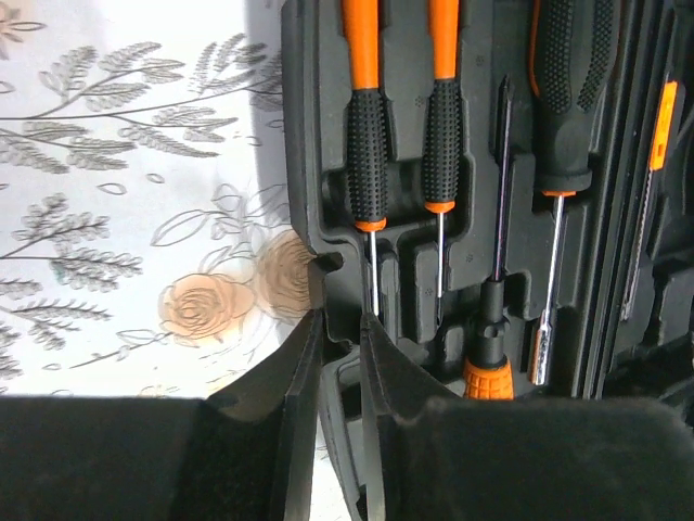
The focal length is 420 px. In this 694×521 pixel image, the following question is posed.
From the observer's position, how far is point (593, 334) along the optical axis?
212 millimetres

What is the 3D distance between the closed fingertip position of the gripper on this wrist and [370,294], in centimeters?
1.5

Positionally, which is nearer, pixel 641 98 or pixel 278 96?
pixel 278 96

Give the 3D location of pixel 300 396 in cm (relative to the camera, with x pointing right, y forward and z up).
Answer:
(-0.9, 7.9, -2.4)

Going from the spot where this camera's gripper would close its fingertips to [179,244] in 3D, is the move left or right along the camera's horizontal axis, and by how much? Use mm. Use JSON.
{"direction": "left", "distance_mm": 55}

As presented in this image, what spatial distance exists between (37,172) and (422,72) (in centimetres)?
12.2

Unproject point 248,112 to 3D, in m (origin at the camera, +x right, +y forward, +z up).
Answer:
(-0.034, 0.142, 0.052)

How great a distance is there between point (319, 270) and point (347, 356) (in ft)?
0.113

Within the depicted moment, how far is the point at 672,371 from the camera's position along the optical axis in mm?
253

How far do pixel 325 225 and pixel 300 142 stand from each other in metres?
0.027

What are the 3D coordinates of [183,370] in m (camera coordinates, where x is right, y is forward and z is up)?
(-0.063, 0.160, -0.040)

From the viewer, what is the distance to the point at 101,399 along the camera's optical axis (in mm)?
35

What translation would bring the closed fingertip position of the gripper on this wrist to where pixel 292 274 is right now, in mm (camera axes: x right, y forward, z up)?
(-19, 17, 16)

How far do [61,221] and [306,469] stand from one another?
0.106 m

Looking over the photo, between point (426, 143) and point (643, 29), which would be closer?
point (426, 143)

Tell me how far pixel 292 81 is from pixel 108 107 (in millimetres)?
56

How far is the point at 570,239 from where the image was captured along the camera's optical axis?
0.191 metres

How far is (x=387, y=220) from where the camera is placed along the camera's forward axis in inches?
6.16

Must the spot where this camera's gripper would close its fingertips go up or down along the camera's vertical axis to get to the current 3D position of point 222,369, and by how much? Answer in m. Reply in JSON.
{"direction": "down", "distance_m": 0.022}

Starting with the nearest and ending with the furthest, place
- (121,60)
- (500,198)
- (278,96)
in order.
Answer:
(121,60) < (278,96) < (500,198)

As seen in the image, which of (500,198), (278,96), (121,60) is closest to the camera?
(121,60)

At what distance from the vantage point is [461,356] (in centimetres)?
19.3

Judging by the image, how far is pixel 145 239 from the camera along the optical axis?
0.140 meters

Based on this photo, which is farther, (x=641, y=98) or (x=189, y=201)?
(x=641, y=98)

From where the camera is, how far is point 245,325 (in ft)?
0.542

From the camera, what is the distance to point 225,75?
13.5cm

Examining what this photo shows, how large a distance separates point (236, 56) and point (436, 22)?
6.5cm
